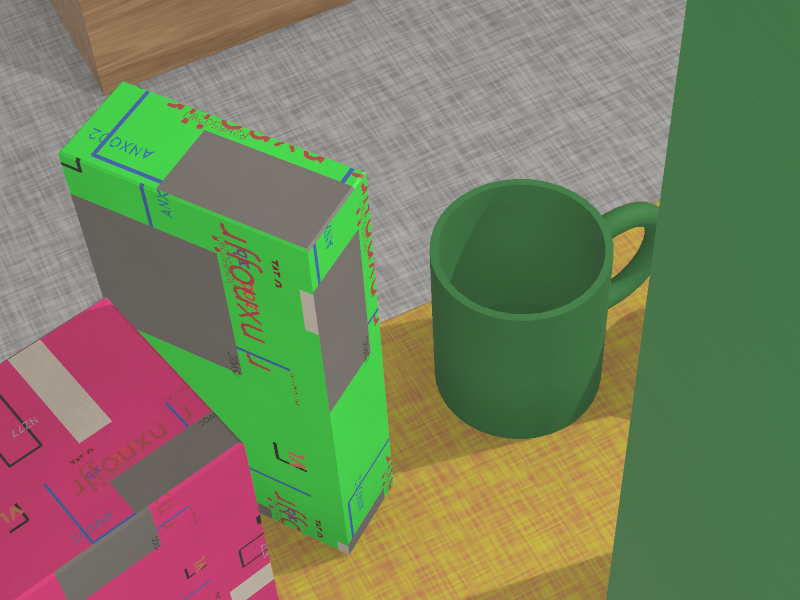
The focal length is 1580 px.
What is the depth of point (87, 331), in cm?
39.4
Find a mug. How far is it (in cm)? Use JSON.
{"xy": [527, 272], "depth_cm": 65.1}
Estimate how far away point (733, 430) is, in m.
0.394
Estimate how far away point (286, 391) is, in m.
0.528
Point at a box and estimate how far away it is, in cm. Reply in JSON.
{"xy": [247, 294], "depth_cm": 49.3}
